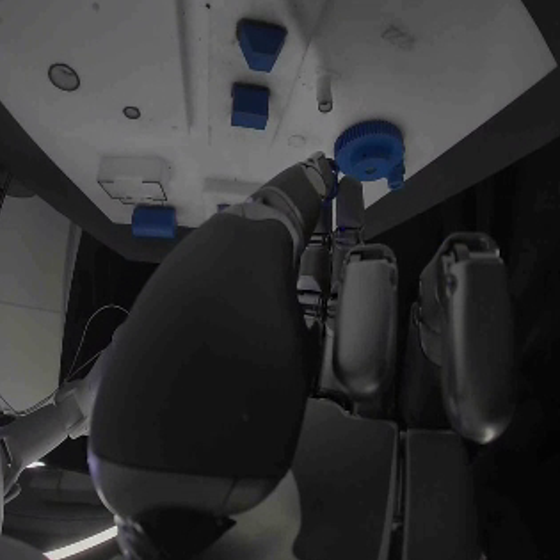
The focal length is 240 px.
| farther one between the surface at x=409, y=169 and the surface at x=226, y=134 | The surface at x=409, y=169 |
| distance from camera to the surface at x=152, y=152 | 19 centimetres |
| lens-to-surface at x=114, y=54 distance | 9 centimetres |
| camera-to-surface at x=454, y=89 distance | 12 centimetres |
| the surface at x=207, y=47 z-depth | 10 centimetres |
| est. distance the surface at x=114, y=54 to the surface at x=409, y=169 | 26 centimetres |
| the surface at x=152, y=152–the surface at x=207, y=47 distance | 12 centimetres |
